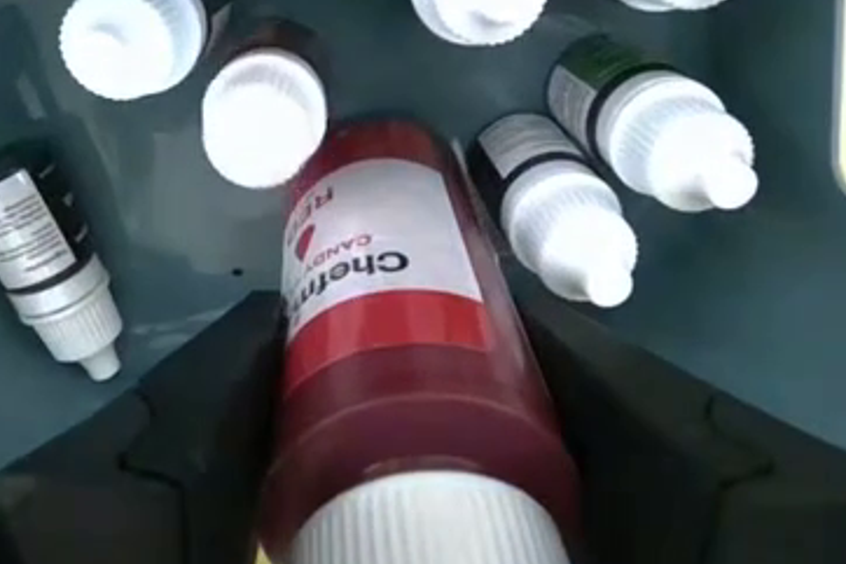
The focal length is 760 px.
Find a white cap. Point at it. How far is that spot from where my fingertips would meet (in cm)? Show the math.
Where the fingertips would meet: at (406, 328), depth: about 10.9 cm
White cap: at (433, 548), depth: about 6.3 cm
Forward = object depth - fingertip depth = 6.3 - 10.9 = -4.6 cm
Right of the fingertips: about -0.2 cm
Down from the fingertips: about 1.0 cm
Total distance = sqrt(forward^2 + right^2 + down^2) = sqrt((-4.6)^2 + (-0.2)^2 + 1.0^2) = 4.7 cm
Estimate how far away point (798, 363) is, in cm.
10.8
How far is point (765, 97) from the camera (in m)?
0.115
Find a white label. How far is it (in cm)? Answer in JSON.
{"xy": [5, 214], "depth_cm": 12.9}
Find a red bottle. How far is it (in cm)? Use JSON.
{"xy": [412, 396], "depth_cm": 7.3}
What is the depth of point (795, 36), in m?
0.107
